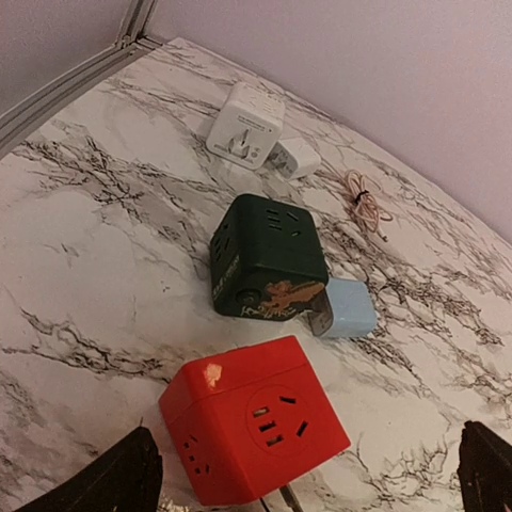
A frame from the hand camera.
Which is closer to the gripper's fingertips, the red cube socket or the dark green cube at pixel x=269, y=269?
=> The red cube socket.
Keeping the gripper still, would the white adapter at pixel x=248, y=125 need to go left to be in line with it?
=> No.
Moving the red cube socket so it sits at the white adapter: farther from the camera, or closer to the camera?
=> Farther.
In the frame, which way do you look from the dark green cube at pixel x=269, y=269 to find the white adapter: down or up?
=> Up.
